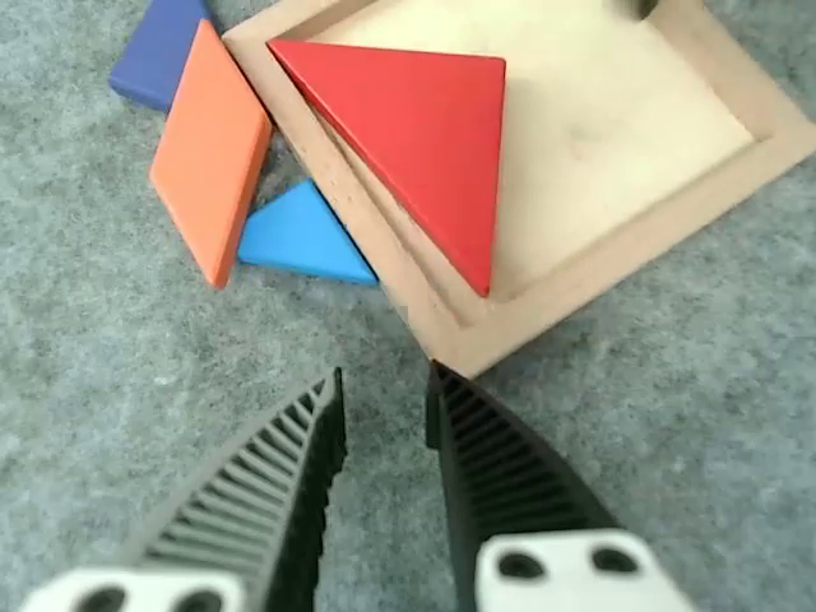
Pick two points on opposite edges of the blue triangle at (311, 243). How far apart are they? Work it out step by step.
True span ≈ 2.2 cm
Edge pixels: (306, 273), (321, 193)
Span in the image = sqrt((321 - 306)^2 + (273 - 193)^2) = 81 px
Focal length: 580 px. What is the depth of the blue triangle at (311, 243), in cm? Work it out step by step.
Depth = focal length * true span / span in the image = 580 * 2.2 / 81 = 15.8 cm
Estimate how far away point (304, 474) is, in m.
0.10
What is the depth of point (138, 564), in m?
0.08
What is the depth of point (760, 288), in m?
0.15
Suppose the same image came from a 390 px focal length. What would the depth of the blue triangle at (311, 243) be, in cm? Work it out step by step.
Depth = focal length * true span / span in the image = 390 * 2.2 / 81 = 10.6 cm
